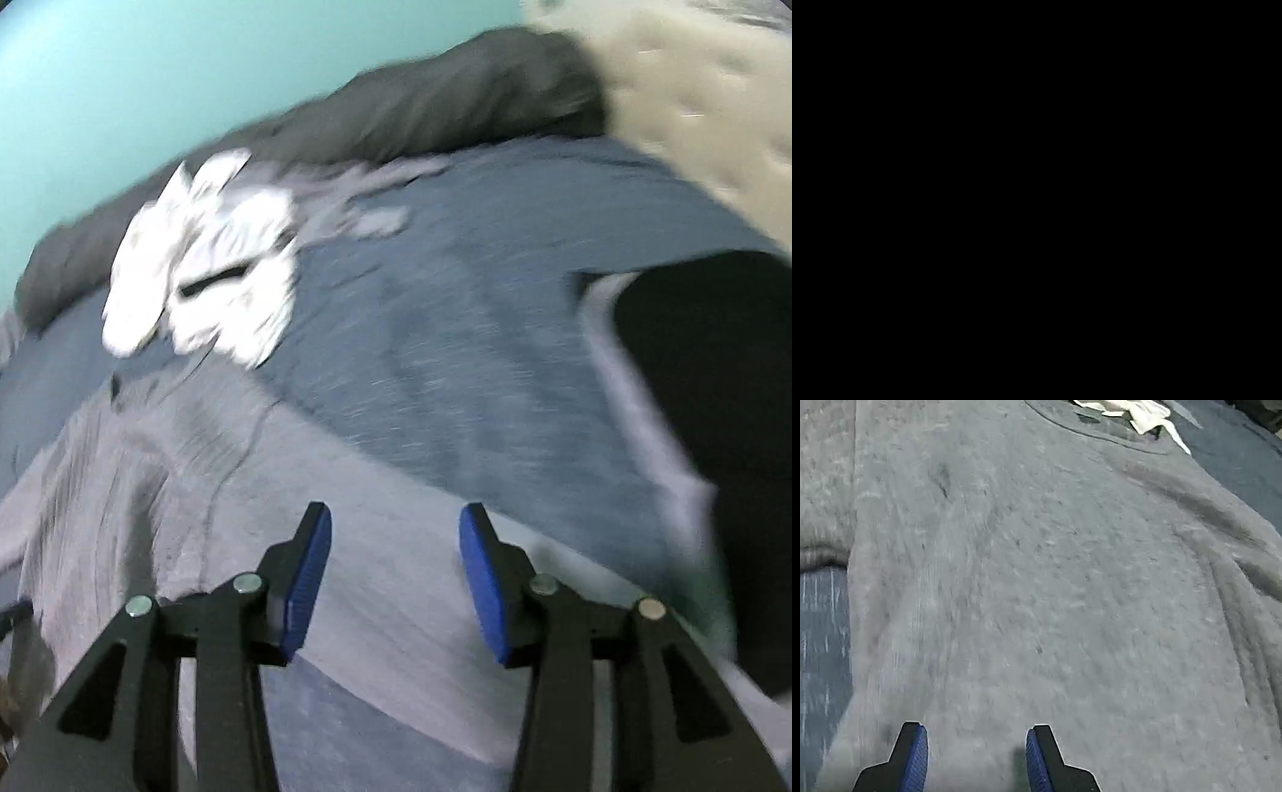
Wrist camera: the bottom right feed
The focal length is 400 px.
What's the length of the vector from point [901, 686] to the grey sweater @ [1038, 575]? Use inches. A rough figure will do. About 4 inches.
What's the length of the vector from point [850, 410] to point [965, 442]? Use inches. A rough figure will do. About 3 inches.
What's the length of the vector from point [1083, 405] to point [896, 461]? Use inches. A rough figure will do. About 12 inches.
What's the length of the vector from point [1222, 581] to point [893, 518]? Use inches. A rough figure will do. About 9 inches.
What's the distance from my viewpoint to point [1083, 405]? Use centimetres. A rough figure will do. Around 43 centimetres.
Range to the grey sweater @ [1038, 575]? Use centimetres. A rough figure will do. Roughly 20 centimetres from the viewpoint.
